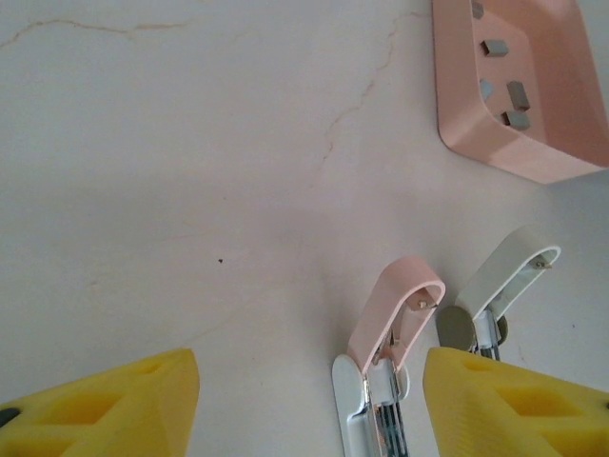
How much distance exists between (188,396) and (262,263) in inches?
3.95

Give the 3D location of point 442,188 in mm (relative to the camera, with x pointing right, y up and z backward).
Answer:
(92, 26, -251)

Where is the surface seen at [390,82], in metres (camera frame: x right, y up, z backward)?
(0.060, 0.102, -0.262)

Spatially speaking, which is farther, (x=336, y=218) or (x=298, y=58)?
(x=298, y=58)

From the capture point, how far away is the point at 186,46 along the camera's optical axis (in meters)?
0.206

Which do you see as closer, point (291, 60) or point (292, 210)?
point (292, 210)

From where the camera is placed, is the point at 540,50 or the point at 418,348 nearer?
the point at 418,348

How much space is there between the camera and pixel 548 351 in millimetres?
245

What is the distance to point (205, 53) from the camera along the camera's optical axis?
0.209 m

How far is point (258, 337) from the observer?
174mm

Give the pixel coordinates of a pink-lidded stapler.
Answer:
(395, 319)

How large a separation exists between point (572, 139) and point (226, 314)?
0.298m

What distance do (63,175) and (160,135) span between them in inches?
1.84

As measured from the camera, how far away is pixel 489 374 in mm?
74

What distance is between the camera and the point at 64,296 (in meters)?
0.149

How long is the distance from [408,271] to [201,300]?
92 millimetres

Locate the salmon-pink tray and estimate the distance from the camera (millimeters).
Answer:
[495,157], 262 millimeters

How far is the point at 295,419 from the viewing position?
0.170 meters

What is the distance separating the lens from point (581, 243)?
29.4 centimetres
